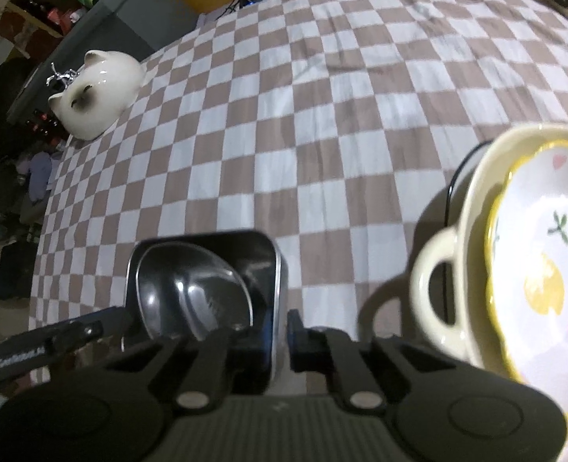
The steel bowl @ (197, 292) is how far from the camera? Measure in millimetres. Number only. 211
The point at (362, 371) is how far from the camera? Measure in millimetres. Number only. 66
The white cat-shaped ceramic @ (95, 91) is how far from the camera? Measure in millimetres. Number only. 362
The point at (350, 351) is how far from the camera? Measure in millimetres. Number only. 79
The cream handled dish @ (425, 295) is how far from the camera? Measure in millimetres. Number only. 113
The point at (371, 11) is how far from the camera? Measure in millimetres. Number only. 274
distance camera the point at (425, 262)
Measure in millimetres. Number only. 118
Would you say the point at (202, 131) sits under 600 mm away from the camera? Yes
